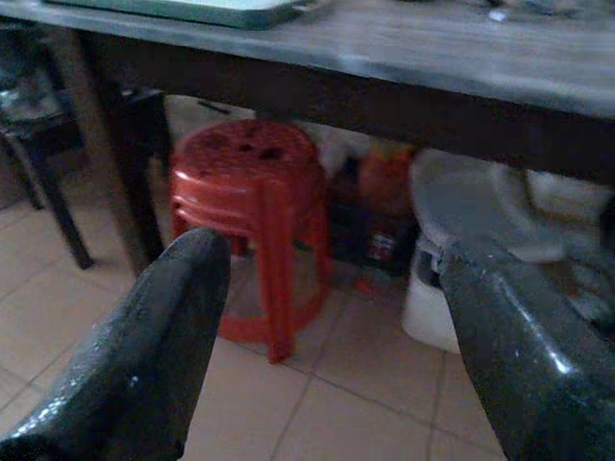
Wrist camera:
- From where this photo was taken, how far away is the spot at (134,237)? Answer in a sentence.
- The spot at (134,237) sits about 80.8 cm away.
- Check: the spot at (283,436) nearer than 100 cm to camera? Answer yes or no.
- yes
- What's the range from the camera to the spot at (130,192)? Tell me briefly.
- About 73.6 cm from the camera.
